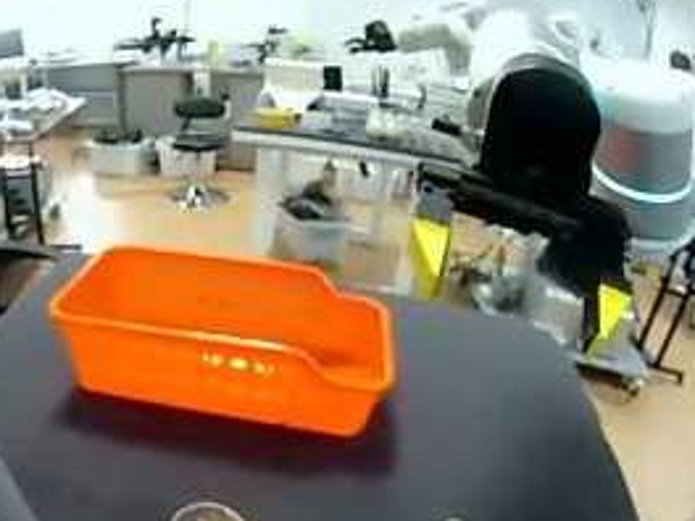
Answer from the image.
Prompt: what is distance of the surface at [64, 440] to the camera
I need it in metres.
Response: 0.396 m

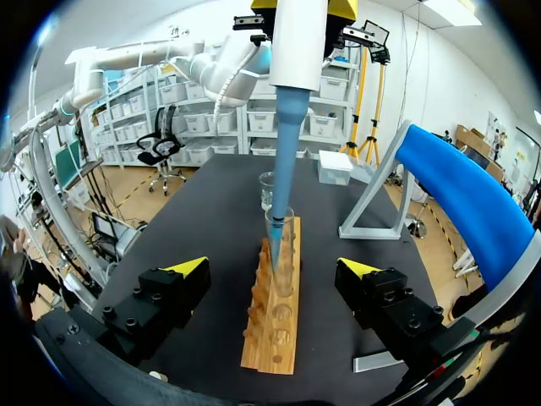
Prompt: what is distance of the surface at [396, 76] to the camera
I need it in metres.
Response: 1.493 m

